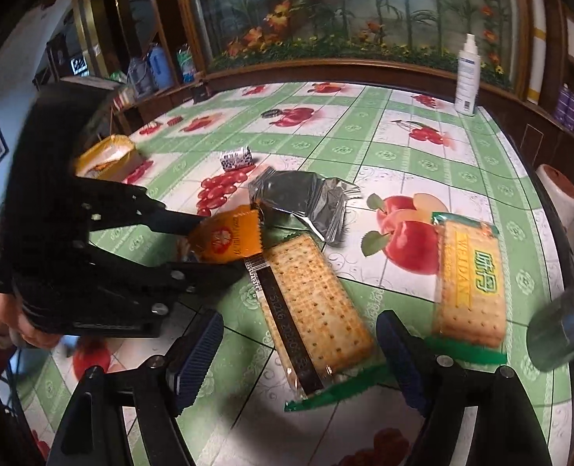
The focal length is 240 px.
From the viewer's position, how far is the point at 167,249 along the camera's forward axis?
0.648 ft

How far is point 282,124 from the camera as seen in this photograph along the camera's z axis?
344 millimetres

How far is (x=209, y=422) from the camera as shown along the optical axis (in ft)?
0.326

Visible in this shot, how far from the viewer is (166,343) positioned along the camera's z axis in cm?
13.7

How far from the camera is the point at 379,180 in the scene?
214 millimetres

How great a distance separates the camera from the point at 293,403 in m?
0.103

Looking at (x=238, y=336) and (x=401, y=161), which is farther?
(x=401, y=161)

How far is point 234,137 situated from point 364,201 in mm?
230

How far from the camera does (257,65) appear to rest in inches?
43.05

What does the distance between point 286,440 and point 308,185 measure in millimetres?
172

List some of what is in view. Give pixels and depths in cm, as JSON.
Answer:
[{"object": "cracker pack", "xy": [316, 308], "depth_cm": 12.0}]

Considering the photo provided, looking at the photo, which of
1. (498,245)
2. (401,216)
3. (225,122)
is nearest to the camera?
(498,245)

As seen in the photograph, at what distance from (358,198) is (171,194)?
0.682 ft

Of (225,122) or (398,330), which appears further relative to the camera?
(225,122)

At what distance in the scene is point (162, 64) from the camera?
1.215 metres

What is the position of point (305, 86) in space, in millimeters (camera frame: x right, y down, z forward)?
(39, -348, 494)

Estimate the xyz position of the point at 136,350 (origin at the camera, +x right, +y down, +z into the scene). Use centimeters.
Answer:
(-11.1, 8.2, 13.4)

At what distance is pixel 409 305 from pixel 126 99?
2257 mm
